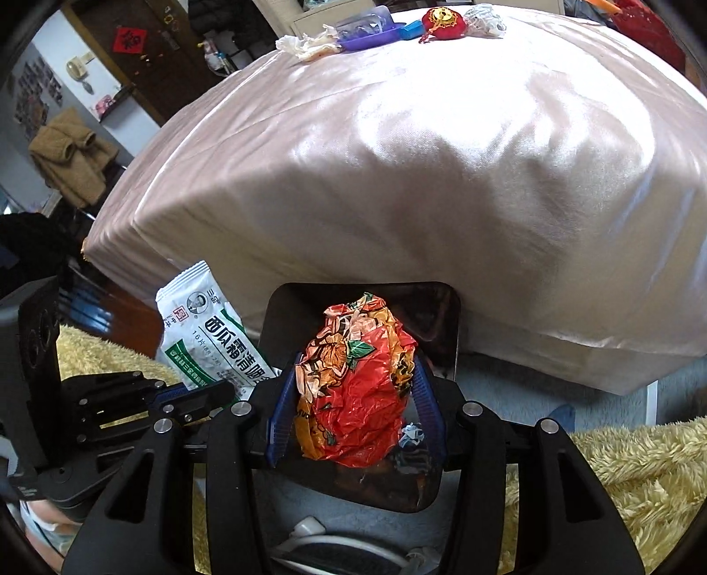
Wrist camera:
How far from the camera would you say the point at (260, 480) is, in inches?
About 16.4 in.
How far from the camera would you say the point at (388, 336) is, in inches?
About 3.9 in.
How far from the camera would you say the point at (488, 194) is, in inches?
About 3.7 in.
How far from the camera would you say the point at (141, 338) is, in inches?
About 29.1 in.
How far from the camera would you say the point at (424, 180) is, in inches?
About 3.9 in.
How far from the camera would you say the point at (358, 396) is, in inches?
About 3.6 in.
